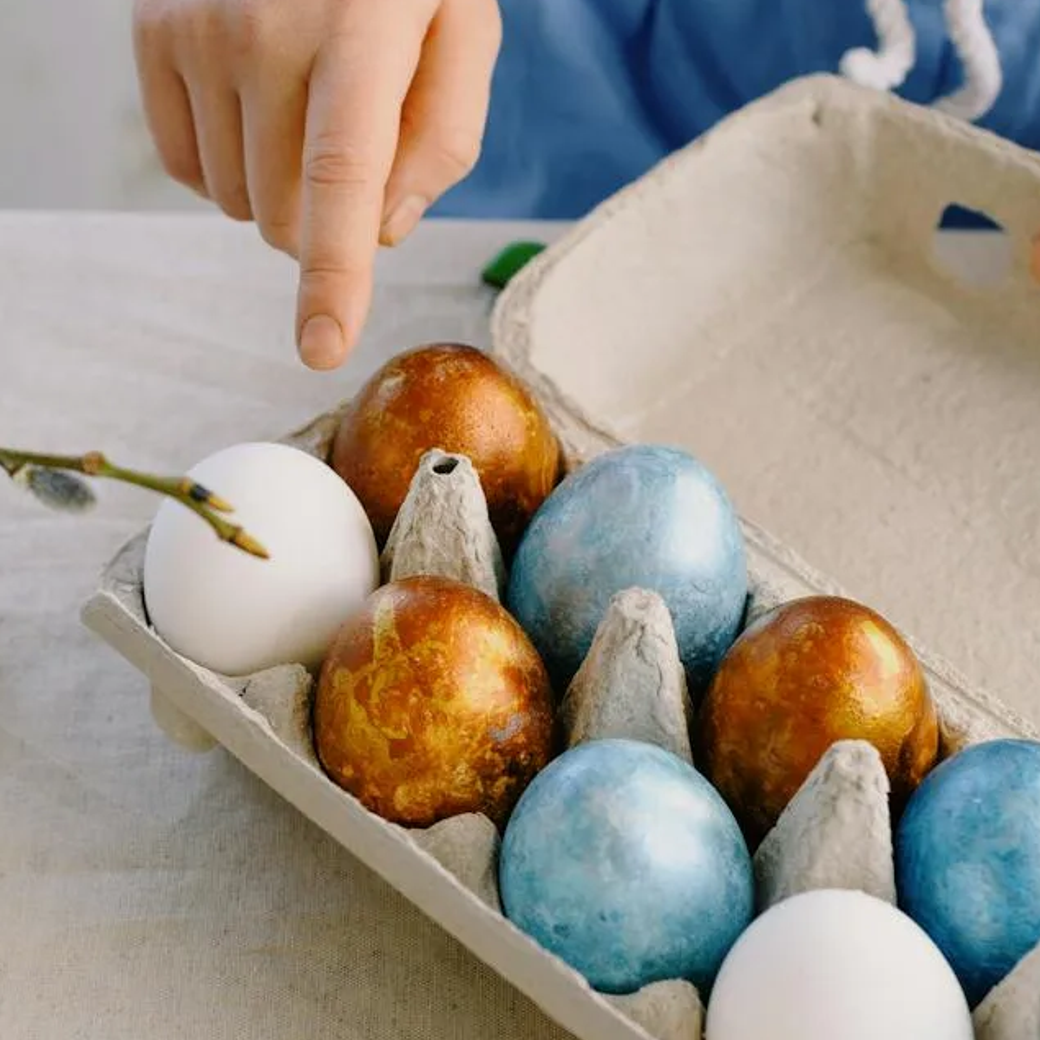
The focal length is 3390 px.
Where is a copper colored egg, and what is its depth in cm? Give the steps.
Pixel: (433, 706)
Opposite edges: (402, 580), (461, 816)
Span in the image = sqrt((461 - 402)^2 + (816 - 580)^2) = 243 px
Physical span: about 4.2 cm
Distance from the camera = focal length * physical span / span in the image = 3390 * 4.2 / 243 = 58.6 cm
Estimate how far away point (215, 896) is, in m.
0.627
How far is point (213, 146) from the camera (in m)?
0.690
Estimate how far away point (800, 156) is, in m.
0.745
